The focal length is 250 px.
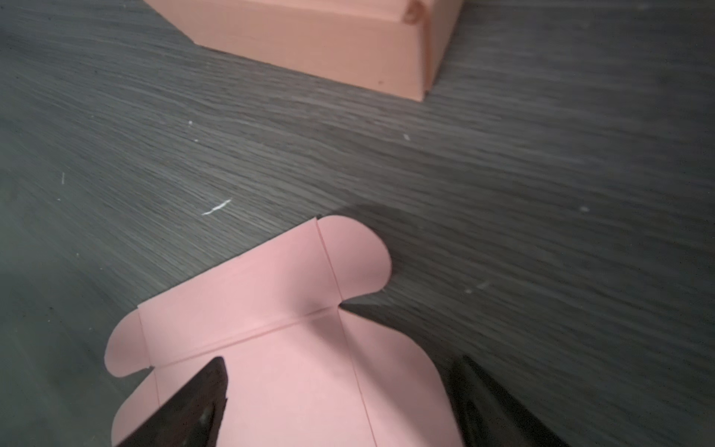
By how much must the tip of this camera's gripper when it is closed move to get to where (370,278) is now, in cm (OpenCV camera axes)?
(1.4, -2.9, 1.7)

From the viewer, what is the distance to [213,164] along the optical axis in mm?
151

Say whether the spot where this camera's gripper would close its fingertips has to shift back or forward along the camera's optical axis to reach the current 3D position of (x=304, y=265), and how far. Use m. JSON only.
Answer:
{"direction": "forward", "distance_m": 0.029}

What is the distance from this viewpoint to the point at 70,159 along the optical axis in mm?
215

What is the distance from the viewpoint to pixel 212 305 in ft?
0.476

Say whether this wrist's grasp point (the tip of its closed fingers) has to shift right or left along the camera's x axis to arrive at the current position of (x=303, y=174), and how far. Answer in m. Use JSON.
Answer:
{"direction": "left", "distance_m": 0.018}

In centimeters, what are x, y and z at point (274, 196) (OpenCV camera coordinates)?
(-3.6, -1.5, 13.3)

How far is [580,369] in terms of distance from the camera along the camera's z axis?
0.276 ft

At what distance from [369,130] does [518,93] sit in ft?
0.190

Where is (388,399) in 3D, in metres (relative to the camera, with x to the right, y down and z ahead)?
(0.020, 0.068, 0.105)

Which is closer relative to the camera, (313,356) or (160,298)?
(313,356)

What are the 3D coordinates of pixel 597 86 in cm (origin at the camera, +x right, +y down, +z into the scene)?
(8.7, -4.4, 8.5)

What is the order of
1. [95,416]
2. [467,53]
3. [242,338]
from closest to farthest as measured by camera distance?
1. [467,53]
2. [242,338]
3. [95,416]

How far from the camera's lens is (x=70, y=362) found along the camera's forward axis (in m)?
0.207

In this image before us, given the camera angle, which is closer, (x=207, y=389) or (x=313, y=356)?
(x=207, y=389)

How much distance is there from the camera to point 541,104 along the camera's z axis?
9.0 cm

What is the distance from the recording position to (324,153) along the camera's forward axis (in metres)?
0.123

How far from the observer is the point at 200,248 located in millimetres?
153

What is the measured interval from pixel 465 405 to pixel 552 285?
0.050 m

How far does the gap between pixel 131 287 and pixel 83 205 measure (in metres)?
0.089

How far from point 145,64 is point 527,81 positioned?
23.2 centimetres

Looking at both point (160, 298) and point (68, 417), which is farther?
point (68, 417)

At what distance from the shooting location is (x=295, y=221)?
12.8 centimetres

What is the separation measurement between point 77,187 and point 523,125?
31.1 cm

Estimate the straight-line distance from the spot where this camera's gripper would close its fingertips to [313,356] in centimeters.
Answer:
2.8

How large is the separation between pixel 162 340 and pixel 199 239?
0.217 feet

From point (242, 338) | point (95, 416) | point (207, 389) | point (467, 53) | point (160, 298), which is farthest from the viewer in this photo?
point (95, 416)
